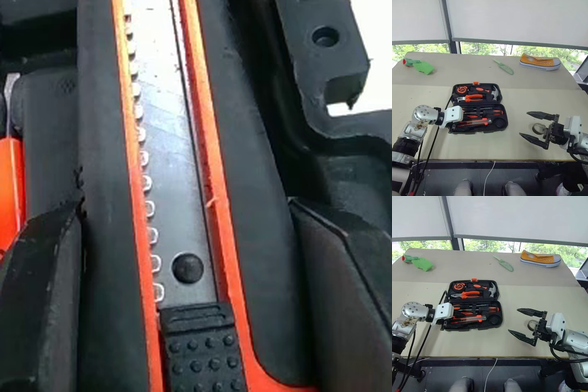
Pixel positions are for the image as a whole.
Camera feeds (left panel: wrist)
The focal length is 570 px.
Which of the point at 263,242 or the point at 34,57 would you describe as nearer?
the point at 263,242

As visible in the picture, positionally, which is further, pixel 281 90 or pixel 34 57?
pixel 34 57

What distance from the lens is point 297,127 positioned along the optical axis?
4.09 inches

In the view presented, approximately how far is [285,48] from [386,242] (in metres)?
0.043

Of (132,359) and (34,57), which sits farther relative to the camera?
(34,57)

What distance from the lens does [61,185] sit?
0.106 meters

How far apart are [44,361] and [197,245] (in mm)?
43

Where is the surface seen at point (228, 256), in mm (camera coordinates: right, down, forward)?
(5, 10, 97)

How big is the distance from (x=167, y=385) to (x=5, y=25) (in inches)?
3.68

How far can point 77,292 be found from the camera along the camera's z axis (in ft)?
0.300

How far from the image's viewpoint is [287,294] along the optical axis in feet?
0.312

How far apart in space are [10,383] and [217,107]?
66 millimetres

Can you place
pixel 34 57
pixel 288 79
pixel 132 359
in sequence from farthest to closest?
pixel 34 57, pixel 288 79, pixel 132 359

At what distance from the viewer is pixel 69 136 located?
0.362ft

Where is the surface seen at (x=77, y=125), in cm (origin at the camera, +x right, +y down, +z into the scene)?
(-2.4, -1.4, 11.1)

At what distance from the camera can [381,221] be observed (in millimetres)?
95

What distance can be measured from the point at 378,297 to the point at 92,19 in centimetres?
8.1

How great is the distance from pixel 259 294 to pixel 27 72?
80 millimetres

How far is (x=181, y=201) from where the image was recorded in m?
0.105

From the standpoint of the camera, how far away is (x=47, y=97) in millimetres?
116

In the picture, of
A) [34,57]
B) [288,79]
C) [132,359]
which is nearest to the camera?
[132,359]

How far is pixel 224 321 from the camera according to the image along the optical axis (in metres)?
0.092

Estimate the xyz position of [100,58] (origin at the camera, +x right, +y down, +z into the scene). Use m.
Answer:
(-0.019, -0.028, 0.114)
